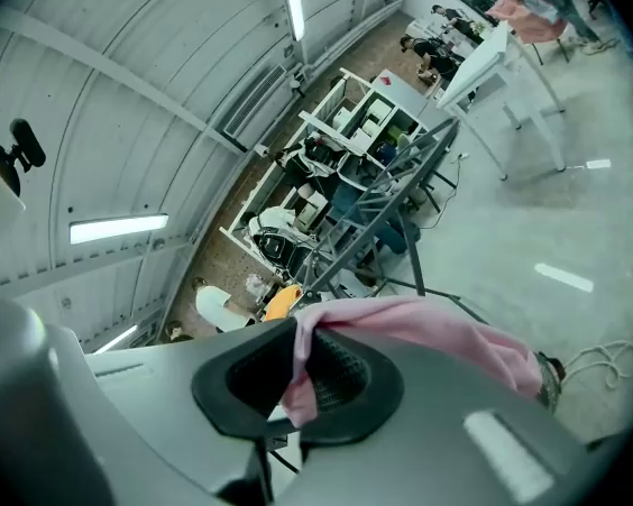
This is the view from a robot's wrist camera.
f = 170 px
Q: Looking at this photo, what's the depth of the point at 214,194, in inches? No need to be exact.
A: I'd say 112 in.
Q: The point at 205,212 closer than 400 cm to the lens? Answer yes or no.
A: Yes
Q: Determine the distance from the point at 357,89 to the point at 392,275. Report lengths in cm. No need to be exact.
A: Just about 312 cm.
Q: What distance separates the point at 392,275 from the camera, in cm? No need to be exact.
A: It's roughly 171 cm from the lens.
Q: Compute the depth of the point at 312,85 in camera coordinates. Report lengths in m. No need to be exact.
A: I'd estimate 2.21 m.
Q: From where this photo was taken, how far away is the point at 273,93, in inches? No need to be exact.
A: That's 70 in.
